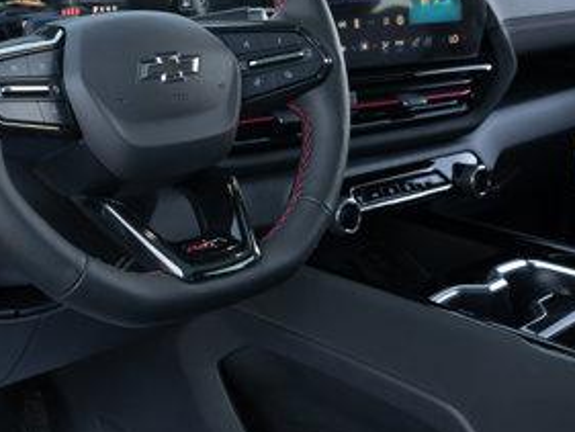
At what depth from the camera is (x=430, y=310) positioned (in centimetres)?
159

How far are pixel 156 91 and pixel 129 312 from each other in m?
0.23

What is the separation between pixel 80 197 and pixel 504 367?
2.19ft

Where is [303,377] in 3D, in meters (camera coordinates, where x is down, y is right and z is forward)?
(0.26, 0.02, 1.69)

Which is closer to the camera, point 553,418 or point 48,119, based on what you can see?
point 48,119

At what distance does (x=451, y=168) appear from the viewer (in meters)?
2.11

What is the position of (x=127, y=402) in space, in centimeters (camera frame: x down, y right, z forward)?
(34, -30, 193)

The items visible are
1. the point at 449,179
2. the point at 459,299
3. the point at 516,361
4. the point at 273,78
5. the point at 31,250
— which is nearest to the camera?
the point at 31,250

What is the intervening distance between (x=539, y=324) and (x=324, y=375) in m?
0.35

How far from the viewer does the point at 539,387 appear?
4.72 feet

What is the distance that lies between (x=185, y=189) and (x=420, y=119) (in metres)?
0.94

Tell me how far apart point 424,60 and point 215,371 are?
0.75 meters

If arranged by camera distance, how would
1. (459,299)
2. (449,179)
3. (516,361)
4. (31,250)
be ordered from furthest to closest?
(449,179), (459,299), (516,361), (31,250)

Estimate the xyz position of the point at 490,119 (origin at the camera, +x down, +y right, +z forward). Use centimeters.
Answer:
(-20, 42, 224)

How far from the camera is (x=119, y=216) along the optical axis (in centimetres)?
113

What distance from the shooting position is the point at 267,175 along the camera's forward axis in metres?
1.75

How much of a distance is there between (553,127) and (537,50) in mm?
183

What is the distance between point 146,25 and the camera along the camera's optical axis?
1123mm

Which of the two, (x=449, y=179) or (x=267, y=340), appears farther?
(x=449, y=179)

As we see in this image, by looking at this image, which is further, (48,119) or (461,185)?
(461,185)

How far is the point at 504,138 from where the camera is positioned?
228 cm

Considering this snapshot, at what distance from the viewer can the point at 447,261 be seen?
2.08m

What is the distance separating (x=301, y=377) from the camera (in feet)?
5.57
